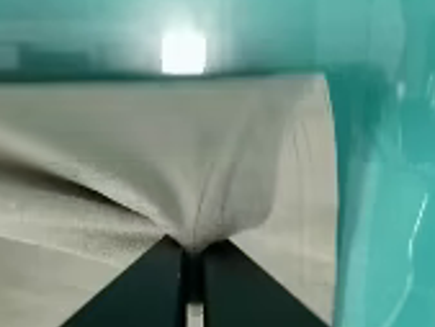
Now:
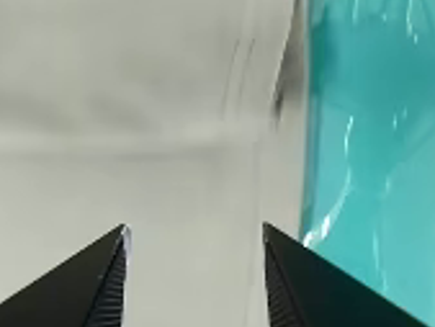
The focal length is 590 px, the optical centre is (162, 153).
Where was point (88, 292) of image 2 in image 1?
on the gripper
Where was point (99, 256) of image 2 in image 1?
on the gripper
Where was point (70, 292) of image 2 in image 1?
on the gripper
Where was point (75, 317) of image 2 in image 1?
on the gripper
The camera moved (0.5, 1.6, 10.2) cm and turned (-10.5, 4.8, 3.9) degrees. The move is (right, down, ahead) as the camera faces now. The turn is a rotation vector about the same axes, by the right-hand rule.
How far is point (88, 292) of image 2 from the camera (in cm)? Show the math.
Match in image 1: it moves with the camera, so can't triangulate
Depth ≈ 12.4 cm
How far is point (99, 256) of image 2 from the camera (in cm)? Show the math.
Match in image 1: it moves with the camera, so can't triangulate
Depth ≈ 14.2 cm
